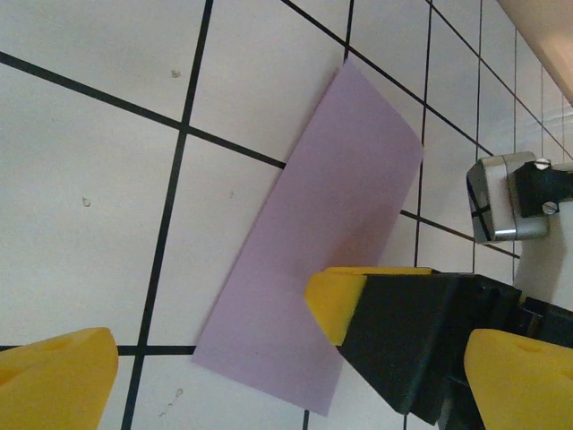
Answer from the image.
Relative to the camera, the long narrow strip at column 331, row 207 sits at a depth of 8.8 inches.
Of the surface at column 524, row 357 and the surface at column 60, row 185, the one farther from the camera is the surface at column 60, row 185.
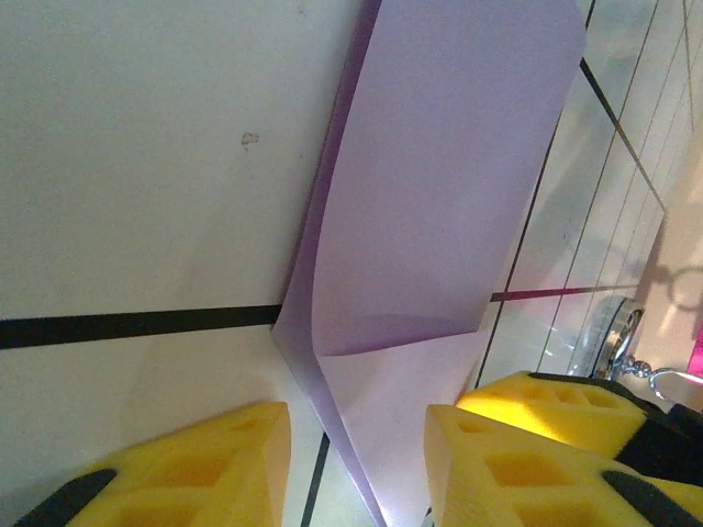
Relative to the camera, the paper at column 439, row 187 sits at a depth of 4.6 inches.
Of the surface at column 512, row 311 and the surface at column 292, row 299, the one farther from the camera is the surface at column 512, row 311.
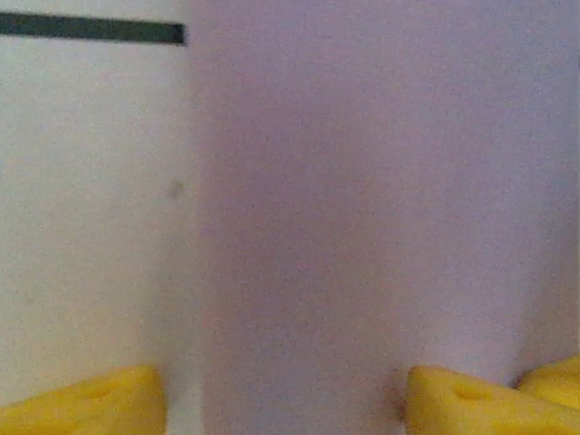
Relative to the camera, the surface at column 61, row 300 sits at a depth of 3.5 inches.
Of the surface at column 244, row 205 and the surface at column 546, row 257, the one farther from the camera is the surface at column 546, row 257.
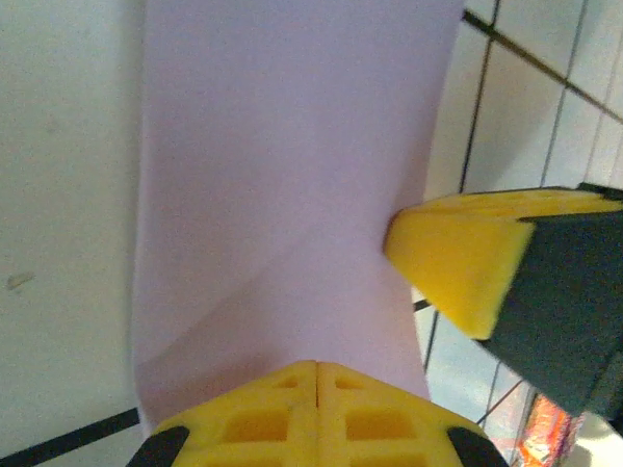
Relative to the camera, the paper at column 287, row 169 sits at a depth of 3.6 inches.
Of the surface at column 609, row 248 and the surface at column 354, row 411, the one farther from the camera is the surface at column 609, row 248.
